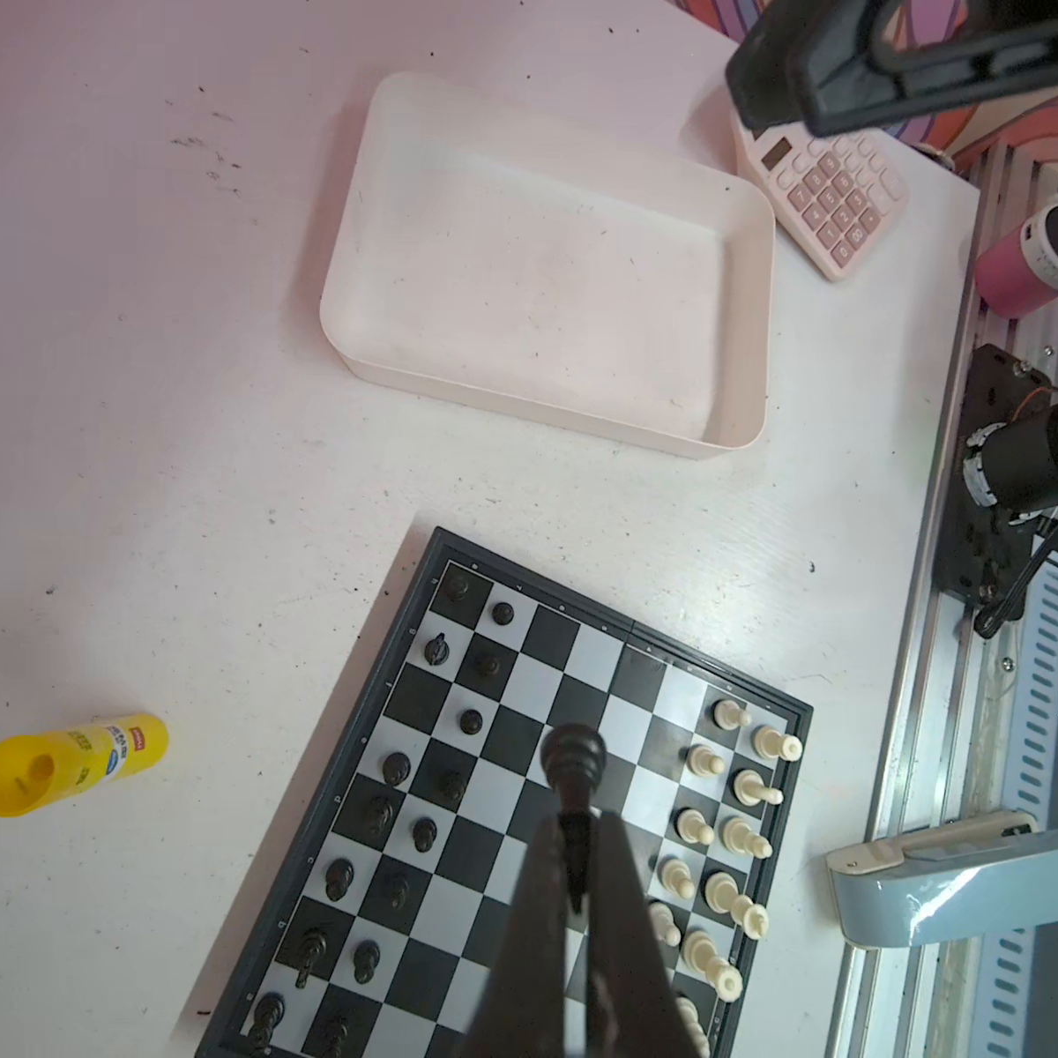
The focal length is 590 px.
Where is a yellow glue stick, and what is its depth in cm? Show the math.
Pixel: (33, 769)
Endpoints: (59, 730), (81, 791)
Size in the image = sqrt((81 - 59)^2 + (791 - 730)^2) = 65 px
Physical size: about 2.4 cm
Depth = focal length * physical size / size in the image = 590 * 2.4 / 65 = 21.8 cm
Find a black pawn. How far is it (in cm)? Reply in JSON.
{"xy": [339, 875], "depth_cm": 28.3}
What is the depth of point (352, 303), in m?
0.360
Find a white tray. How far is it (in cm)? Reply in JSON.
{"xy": [551, 277], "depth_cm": 40.1}
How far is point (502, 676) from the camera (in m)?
0.323
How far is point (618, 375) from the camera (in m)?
0.398
